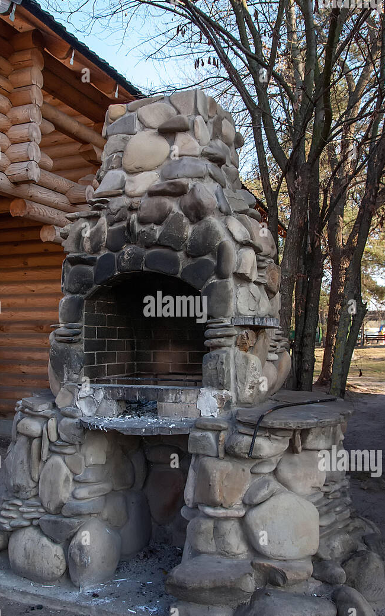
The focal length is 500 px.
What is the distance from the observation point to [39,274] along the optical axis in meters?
8.37

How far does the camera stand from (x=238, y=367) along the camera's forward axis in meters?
3.74

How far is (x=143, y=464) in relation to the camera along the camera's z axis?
14.7 feet

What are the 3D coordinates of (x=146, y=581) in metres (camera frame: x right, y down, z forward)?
(-0.35, 2.07, 3.68)

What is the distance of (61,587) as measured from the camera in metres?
3.52

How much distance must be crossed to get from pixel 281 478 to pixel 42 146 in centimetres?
739

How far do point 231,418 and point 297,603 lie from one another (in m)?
1.22

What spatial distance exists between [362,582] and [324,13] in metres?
6.55

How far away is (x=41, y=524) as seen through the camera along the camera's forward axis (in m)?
3.75

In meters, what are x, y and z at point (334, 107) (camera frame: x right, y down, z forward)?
(2.78, -3.93, 10.20)

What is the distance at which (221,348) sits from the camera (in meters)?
3.69

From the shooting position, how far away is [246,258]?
3841mm

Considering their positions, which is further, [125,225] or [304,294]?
[304,294]

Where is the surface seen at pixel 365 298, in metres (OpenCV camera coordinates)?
(9.83, -0.50, 28.90)

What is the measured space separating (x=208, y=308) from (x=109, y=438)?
1382mm

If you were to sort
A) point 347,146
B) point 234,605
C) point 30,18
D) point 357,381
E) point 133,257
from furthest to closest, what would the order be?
point 357,381 → point 347,146 → point 30,18 → point 133,257 → point 234,605

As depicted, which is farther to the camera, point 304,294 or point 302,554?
point 304,294

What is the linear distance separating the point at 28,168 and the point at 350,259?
4552 mm

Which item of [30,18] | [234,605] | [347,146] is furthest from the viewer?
[347,146]

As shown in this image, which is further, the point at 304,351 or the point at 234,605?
the point at 304,351

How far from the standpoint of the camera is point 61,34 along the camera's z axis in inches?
263

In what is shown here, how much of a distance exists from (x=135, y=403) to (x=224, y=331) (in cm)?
116

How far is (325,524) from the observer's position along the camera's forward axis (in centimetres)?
357
